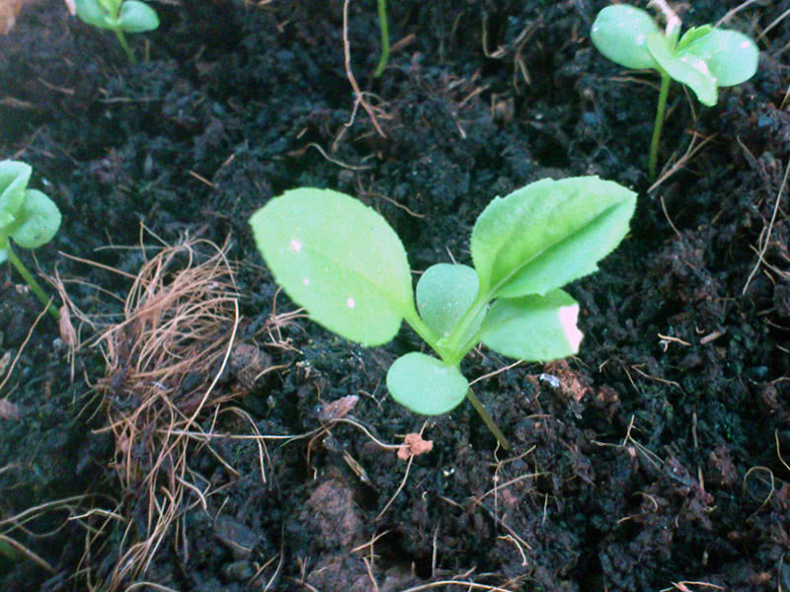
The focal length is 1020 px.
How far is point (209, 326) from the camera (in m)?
0.183
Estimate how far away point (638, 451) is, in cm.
16.3
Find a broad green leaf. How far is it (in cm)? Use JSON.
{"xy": [548, 234], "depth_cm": 14.3}
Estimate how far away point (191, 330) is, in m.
0.184
